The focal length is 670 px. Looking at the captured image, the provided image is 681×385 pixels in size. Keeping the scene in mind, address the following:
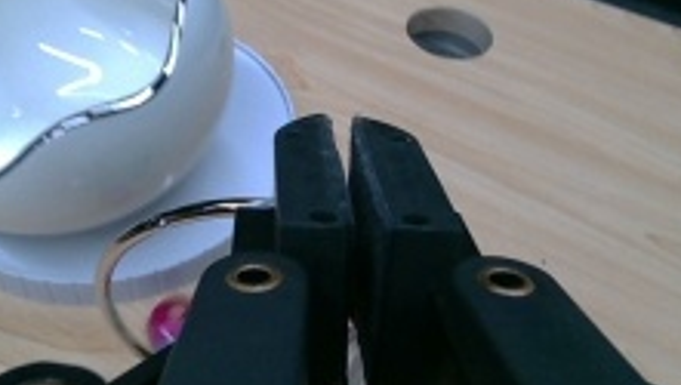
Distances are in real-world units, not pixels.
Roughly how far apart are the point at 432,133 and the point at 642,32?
0.169 m

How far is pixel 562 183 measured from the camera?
0.321 metres

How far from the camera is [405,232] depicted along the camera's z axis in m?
0.079

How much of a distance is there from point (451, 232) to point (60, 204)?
0.544 ft

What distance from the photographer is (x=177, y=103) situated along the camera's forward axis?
0.211m

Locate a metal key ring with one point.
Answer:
(164, 257)

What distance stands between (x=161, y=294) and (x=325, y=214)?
0.633 ft

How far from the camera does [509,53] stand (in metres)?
0.383

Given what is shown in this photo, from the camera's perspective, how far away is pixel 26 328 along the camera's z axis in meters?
0.243

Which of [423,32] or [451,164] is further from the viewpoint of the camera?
[423,32]

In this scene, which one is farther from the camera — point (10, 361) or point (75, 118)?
point (10, 361)

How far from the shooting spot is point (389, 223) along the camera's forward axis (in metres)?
0.079

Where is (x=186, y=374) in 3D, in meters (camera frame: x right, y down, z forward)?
(-0.014, 0.016, 0.059)

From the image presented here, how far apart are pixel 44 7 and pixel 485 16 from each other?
251 mm

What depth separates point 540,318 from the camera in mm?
68

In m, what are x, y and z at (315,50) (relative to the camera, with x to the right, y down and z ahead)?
(-0.014, -0.079, 0.367)

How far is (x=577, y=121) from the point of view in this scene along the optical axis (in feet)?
1.153

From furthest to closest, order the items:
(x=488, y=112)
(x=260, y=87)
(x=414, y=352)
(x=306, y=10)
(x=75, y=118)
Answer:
(x=306, y=10) > (x=488, y=112) > (x=260, y=87) > (x=75, y=118) > (x=414, y=352)
